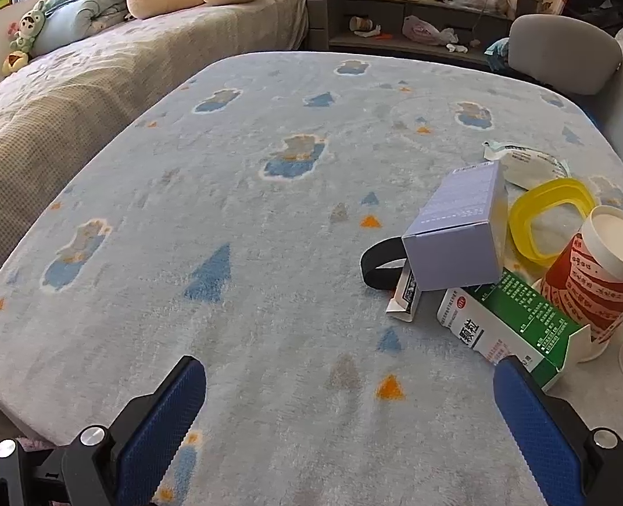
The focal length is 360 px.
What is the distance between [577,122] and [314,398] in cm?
55.0

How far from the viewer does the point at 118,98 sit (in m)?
0.554

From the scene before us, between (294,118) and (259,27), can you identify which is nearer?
(294,118)

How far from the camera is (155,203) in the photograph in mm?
307

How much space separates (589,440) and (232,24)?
111.2 centimetres

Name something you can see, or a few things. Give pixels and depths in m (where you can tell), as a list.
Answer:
- green-and-white box [515,327]: 0.157 m
- blue fleece-covered table [261,221]: 0.277 m
- yellow ring lid [550,221]
- black band [377,262]
- lilac box [464,234]: 0.149 m
- grey chair [562,47]: 0.658 m

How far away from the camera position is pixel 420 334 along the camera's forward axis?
0.201 metres

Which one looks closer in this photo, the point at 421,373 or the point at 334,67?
the point at 421,373

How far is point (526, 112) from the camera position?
1.383 ft

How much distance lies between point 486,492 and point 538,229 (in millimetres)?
215

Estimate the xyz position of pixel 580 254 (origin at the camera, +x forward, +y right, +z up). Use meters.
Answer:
(0.154, 0.145, 0.001)

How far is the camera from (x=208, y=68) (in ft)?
1.928

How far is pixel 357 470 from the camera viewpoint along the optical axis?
15.0cm

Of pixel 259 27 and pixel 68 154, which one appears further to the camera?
pixel 259 27

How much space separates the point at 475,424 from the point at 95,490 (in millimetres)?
176

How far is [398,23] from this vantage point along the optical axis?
1.311m

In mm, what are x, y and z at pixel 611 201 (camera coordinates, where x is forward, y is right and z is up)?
(283, 319, 62)

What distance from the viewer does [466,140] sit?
35.7 cm
